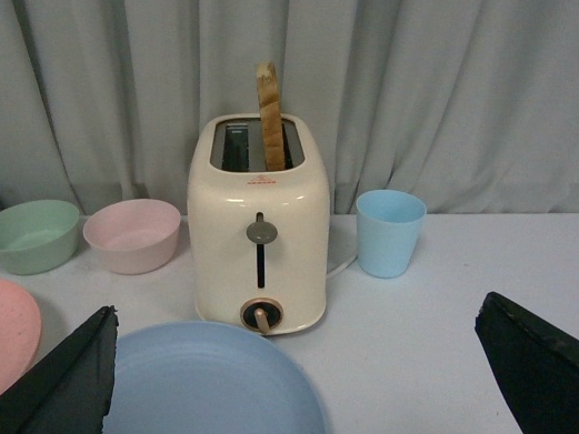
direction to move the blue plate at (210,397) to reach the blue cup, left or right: right
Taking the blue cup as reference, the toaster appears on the left side in the photo.
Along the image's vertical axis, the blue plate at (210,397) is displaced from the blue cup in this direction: down.
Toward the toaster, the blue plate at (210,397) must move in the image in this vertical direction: up.
